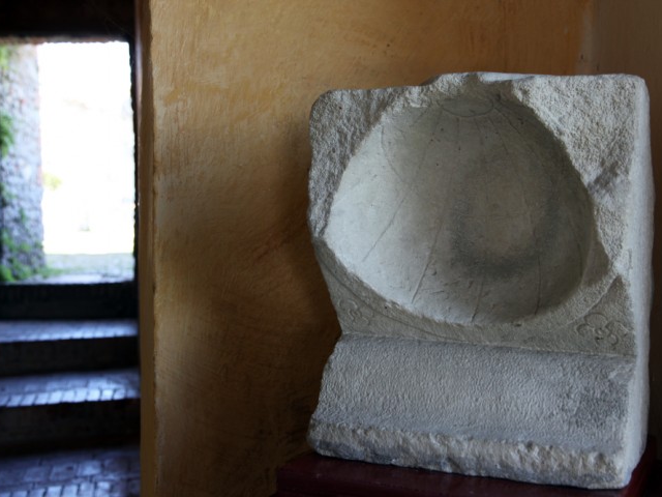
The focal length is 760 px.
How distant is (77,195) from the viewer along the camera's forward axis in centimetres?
794

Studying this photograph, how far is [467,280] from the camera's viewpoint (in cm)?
134

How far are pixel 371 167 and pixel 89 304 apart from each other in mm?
4056

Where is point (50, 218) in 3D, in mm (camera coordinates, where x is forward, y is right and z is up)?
(7987, -2923, 307)

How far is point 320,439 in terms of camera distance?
1.25 m

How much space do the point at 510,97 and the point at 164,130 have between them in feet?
2.59

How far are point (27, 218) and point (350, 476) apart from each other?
4.91m

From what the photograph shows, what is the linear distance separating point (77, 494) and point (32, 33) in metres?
3.24

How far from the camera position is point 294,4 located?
1.66 metres

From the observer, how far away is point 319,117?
1.29 meters

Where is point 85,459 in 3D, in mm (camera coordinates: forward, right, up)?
(3481, -1116, -956)

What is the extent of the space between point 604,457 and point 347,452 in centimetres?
40

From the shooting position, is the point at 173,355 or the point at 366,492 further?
the point at 173,355

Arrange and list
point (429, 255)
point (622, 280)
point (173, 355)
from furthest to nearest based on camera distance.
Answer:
point (173, 355)
point (429, 255)
point (622, 280)

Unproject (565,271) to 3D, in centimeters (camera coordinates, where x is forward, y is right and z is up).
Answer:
(123, 38, -4)

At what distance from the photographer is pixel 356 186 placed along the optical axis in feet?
4.29

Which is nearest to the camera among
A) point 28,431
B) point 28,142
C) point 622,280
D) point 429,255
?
point 622,280

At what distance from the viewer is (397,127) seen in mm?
1284

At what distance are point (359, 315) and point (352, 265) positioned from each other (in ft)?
0.33

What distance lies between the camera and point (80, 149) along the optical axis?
25.3ft

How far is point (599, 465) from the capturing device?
3.54ft

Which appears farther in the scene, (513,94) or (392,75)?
(392,75)

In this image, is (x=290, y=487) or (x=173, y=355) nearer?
(x=290, y=487)
